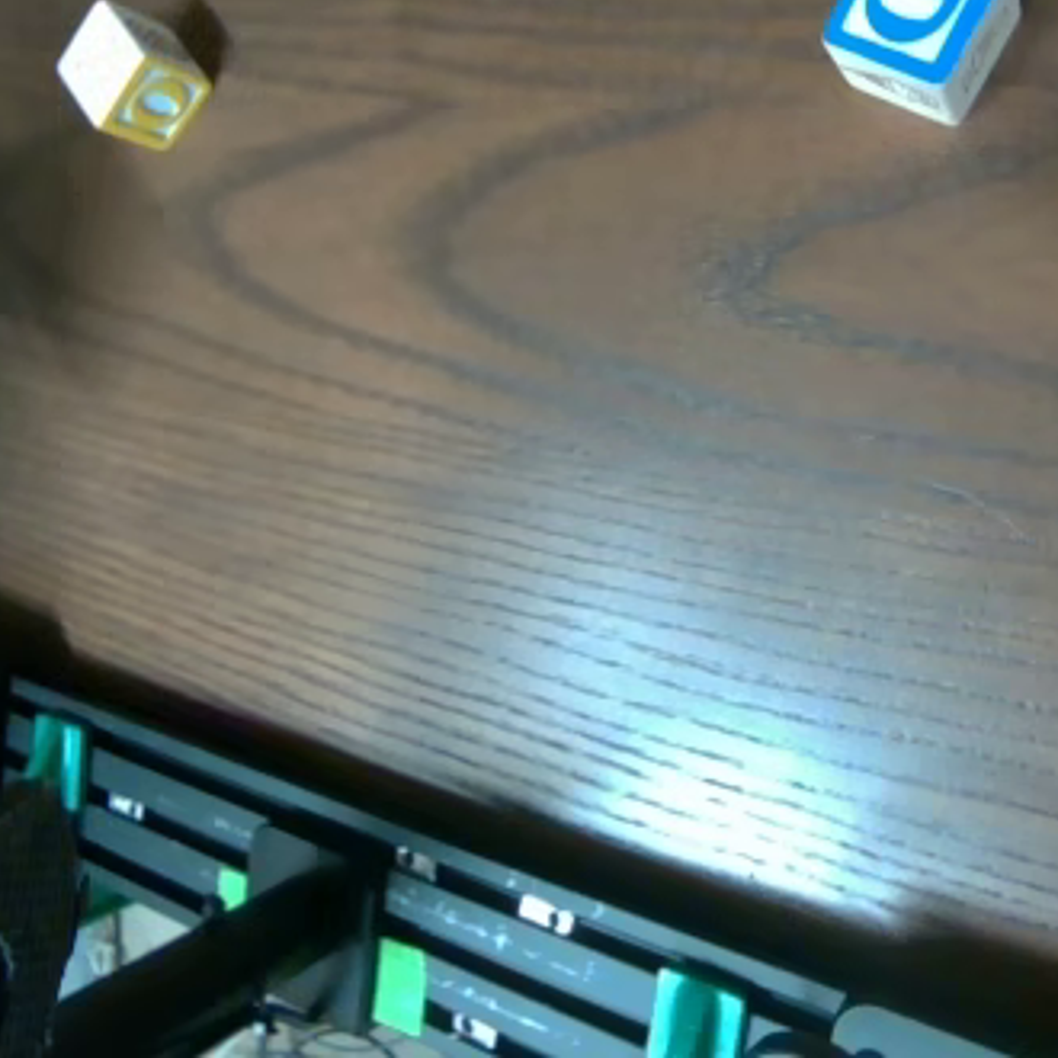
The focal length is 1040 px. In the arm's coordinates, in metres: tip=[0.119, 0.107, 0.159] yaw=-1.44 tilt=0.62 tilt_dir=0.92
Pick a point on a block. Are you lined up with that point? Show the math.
Block: at (129, 68)
Spot straight below the gripper: (893, 620)
Gap right in the image ≈ -0.223 m
Gap up in the image ≈ 0.159 m
Image right, in the arm's axes = (cos(yaw), sin(yaw)) = (cos(-1.44), sin(-1.44)) = (0.130, -0.991)
Image up, in the arm's axes = (-sin(yaw), cos(yaw)) = (0.991, 0.130)
Move = gap right · image right + gap up · image up = -0.223 · (0.130, -0.991) + 0.159 · (0.991, 0.130) = (0.129, 0.242) m
Goal = tip + move = (0.119, 0.107) + (0.129, 0.242) = (0.248, 0.349) m
Length of the move = √(0.129² + 0.242²) = 0.274 m
Lined up (within 0.02 m)? 0.274 ≥ 0.02, so no
